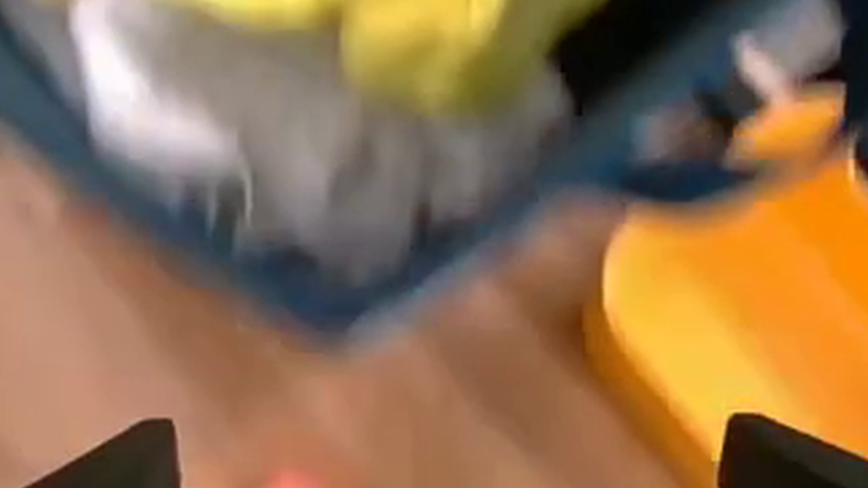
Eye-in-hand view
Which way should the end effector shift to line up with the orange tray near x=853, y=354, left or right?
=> right
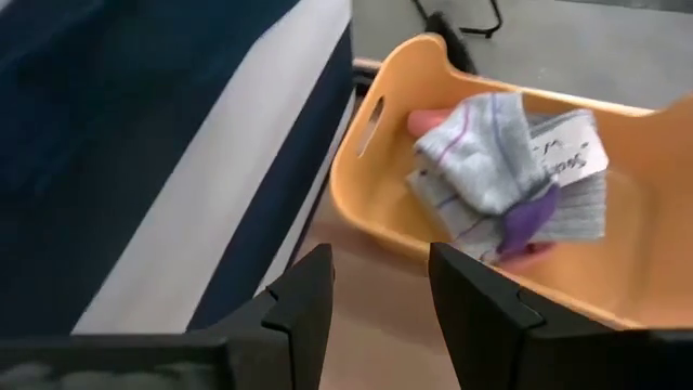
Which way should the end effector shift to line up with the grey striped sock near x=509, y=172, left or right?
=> right
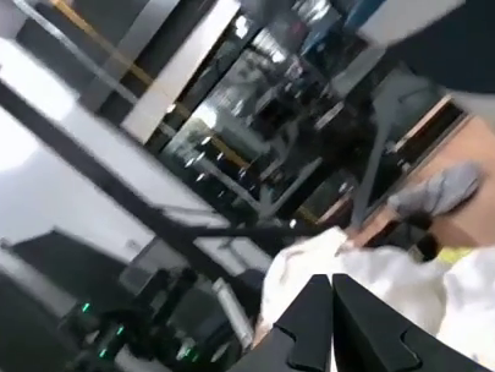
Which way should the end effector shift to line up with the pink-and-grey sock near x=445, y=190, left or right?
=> right
